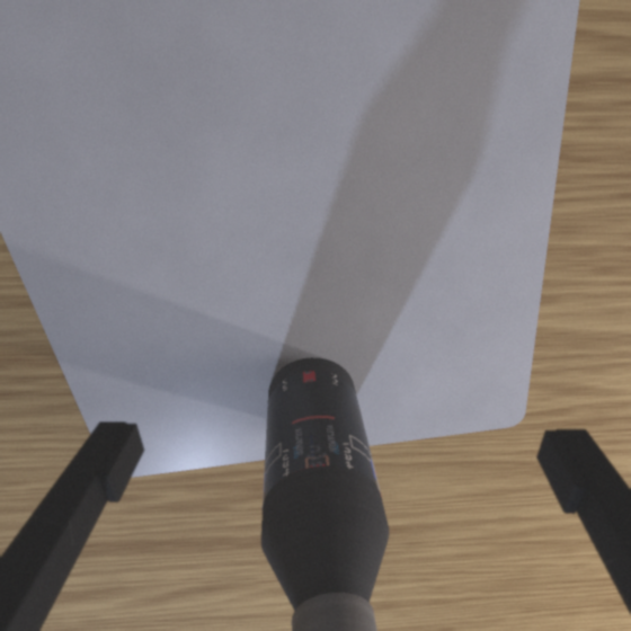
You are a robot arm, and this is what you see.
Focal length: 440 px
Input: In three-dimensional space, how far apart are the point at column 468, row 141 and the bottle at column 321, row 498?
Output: 0.179 meters
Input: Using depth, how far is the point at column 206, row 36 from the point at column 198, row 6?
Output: 0.011 meters
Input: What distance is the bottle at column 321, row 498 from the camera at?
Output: 0.174 meters
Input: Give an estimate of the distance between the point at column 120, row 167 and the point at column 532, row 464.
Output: 0.328 meters
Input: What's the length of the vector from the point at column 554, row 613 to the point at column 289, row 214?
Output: 0.443 meters
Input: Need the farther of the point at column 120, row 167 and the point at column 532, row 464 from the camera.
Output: the point at column 532, row 464
